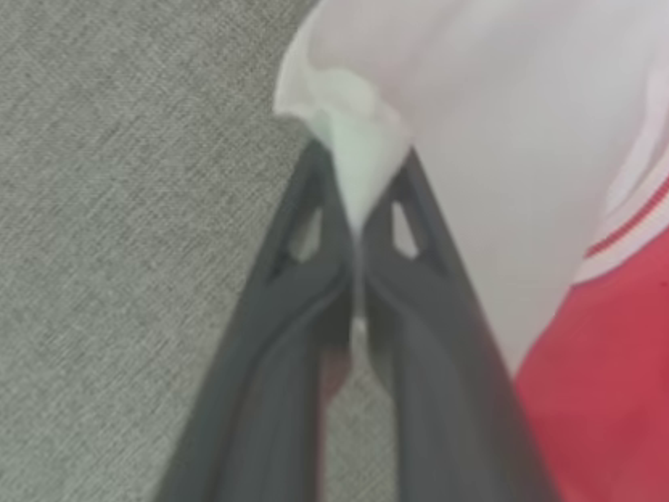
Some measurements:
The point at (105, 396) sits 8.3 inches from the camera.
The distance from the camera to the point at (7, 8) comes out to 7.7 inches.
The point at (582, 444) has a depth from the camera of 7.5 inches.
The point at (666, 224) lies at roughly 7.0 inches from the camera.
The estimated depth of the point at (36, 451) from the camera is 8.5 inches.
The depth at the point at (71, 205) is 8.0 inches.
